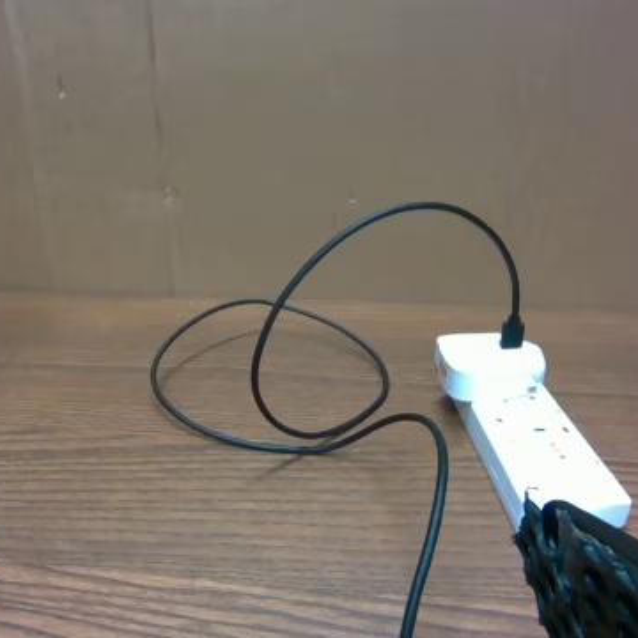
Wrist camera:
Prompt: Along the approach axis, how far is the socket at (296, 373) ahead of the jaws?
a. 3.4in
b. 14.2in
c. 1.7in
d. 7.0in
Response: b

Prompt: teleop check: sideways distance from claw to the socket at (296, 373)?
a. right: 1.3in
b. left: 1.3in
Response: a

